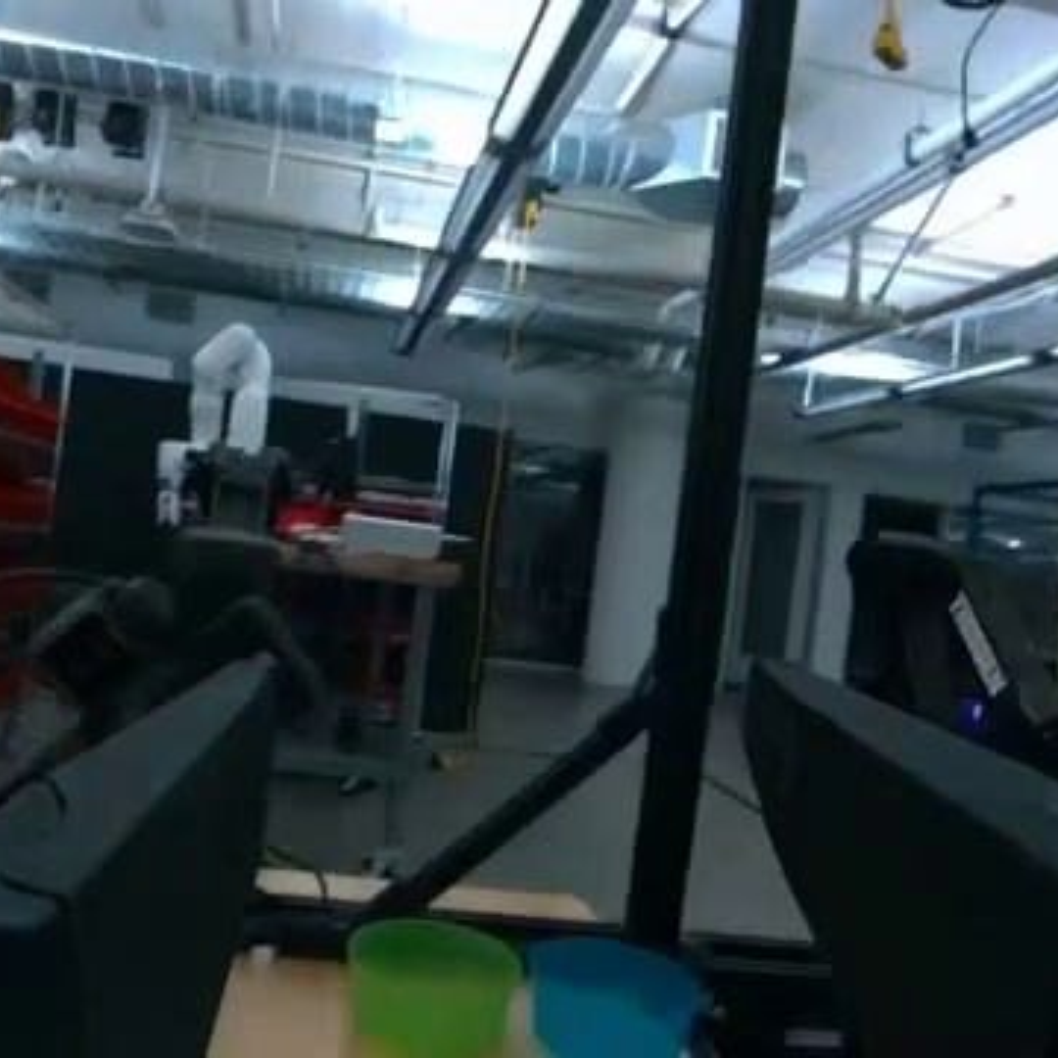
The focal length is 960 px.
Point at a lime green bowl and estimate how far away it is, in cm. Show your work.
Location: (415, 1015)
Edge pixels: (354, 988), (515, 988)
Apparent size = 515 - 354 = 161 px
Physical size ~ 10.7 cm
Depth = focal length * physical size / apparent size = 960 * 10.7 / 161 = 63.8 cm
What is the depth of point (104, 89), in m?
3.522
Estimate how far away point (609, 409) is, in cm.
523.1
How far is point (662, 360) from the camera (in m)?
5.177
